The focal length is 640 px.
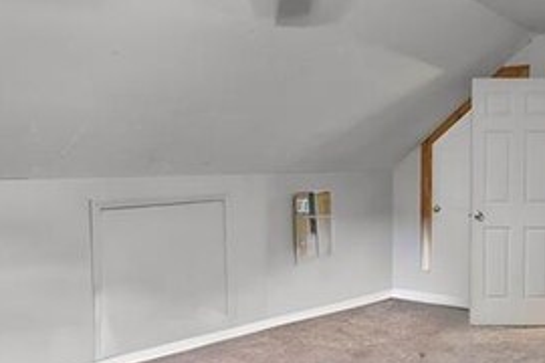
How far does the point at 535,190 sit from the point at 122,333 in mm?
3205

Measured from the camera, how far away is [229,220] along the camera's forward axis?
4772mm

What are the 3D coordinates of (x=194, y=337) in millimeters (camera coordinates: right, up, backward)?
(-523, -1103, -4601)

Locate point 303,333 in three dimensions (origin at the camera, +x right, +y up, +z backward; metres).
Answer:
(0.26, -1.15, -4.83)

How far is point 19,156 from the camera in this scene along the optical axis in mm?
3678

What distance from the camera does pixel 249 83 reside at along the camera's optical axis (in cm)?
395

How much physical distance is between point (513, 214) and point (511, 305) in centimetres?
72

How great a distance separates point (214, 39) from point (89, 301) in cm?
182

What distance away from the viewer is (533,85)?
4.80 metres

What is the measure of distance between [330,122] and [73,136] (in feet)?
6.00

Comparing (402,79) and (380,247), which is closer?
(402,79)

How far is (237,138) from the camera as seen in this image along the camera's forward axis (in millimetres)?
4410

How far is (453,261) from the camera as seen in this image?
5.57m

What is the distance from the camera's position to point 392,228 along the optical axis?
591cm

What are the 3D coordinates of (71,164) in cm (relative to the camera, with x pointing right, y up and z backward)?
(-115, 10, -391)

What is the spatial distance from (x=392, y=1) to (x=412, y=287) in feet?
9.76

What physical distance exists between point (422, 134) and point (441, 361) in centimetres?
222

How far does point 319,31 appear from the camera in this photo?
3.78 meters

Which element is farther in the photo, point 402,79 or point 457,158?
point 457,158

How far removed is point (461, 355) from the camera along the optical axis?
13.6 feet
